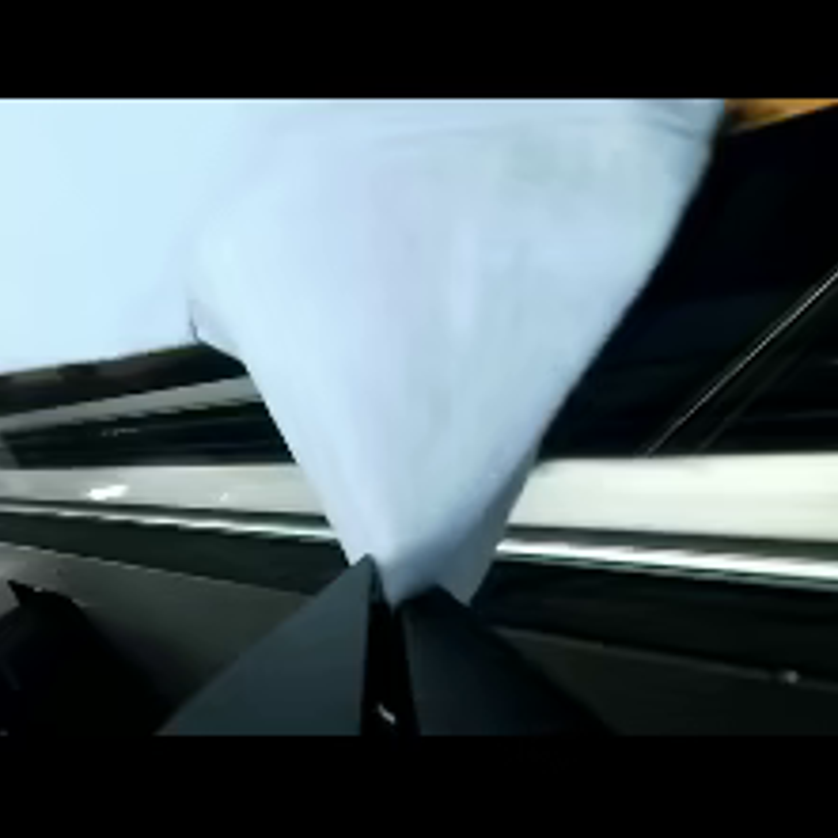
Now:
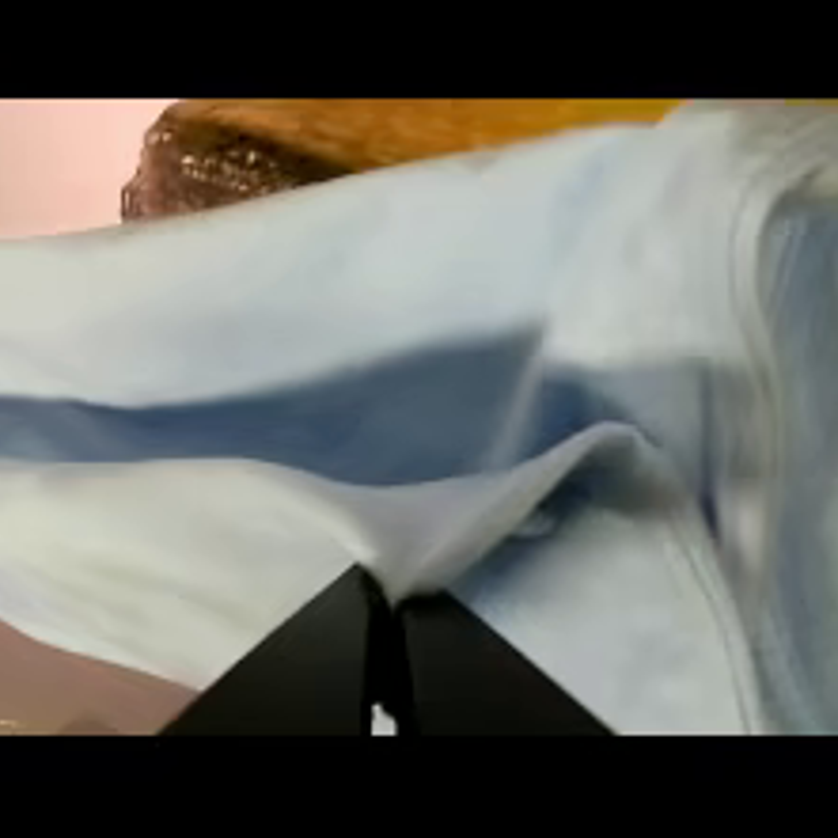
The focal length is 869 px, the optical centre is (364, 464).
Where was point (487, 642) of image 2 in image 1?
on the gripper
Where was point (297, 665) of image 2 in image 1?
on the gripper
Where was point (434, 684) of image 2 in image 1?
on the gripper
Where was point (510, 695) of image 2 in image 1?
on the gripper
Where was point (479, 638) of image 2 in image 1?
on the gripper
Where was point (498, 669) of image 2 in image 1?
on the gripper
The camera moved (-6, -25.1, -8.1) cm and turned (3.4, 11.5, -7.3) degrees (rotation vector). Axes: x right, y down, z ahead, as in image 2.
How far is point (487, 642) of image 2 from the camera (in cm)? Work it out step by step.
Match in image 1: it moves with the camera, so can't triangulate
Estimated depth ≈ 14.9 cm
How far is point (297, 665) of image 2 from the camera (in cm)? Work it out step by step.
Match in image 1: it moves with the camera, so can't triangulate
Estimated depth ≈ 14.3 cm
